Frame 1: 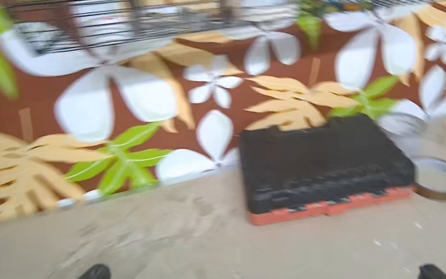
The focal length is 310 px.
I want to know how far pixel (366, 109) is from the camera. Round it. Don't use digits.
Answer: Sixty-four centimetres.
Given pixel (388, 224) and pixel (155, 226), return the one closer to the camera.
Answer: Pixel (388, 224).
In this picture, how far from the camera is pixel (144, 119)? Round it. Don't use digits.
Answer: Fifty-seven centimetres.
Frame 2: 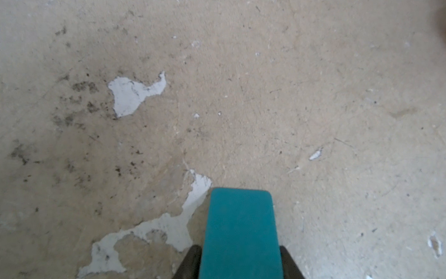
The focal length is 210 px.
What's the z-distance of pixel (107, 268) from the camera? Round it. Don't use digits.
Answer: Ten centimetres.
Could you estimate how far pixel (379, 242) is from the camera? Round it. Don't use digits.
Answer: Ten centimetres.
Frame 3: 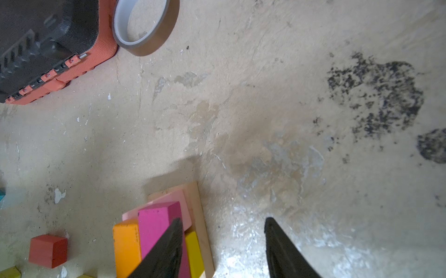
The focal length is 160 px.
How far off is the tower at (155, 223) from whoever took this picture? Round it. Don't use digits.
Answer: Eleven centimetres.
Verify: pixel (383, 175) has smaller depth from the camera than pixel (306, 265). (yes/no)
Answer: No.
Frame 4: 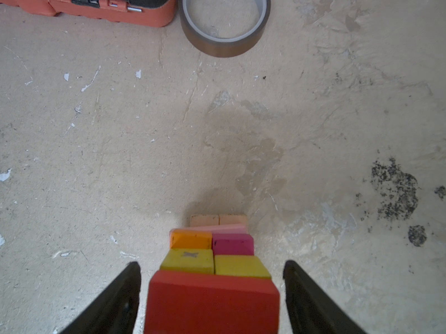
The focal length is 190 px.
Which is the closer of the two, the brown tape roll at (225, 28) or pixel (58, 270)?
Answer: Pixel (58, 270).
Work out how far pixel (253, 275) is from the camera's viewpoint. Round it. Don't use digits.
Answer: Ten centimetres.
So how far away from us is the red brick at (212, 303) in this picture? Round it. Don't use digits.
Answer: Eight centimetres.
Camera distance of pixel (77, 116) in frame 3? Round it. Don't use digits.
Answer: Twenty-three centimetres.
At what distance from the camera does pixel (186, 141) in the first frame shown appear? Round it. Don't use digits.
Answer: Sixty-one centimetres.
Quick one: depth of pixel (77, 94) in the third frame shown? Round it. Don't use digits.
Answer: Twenty-four centimetres.
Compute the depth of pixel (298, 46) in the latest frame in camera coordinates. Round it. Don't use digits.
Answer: Twenty-one centimetres.
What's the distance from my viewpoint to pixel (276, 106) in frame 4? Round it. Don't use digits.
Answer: Nineteen centimetres.
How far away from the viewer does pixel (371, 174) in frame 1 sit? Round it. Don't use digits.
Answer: Forty-four centimetres.
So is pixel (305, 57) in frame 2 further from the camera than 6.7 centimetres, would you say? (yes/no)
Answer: Yes.
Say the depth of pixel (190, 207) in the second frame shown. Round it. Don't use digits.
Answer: Ten centimetres.
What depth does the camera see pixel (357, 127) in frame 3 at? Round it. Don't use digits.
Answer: Eleven centimetres.
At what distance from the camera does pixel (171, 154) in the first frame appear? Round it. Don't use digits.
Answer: Sixty-two centimetres.
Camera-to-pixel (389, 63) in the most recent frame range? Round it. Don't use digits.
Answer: Twenty-one centimetres.
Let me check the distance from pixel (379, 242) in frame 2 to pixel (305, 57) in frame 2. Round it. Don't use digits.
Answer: Ten centimetres.
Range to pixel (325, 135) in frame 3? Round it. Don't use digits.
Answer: Eleven centimetres.
